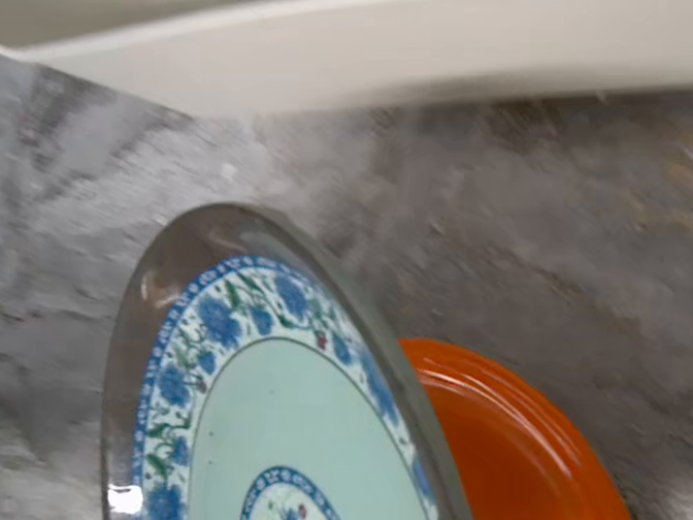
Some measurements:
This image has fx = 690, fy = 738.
What's the distance from my viewpoint to the point at (688, 348)?

Somewhere near 6.8 inches.

hey which is further back, the point at (668, 327) or the point at (248, 57)

The point at (248, 57) is the more distant one.

For the point at (258, 117) and the point at (476, 177), which is farther from the camera?

It's the point at (258, 117).

how much farther is the point at (169, 206) compared to the point at (400, 197)

The point at (169, 206) is 2.8 inches farther back.

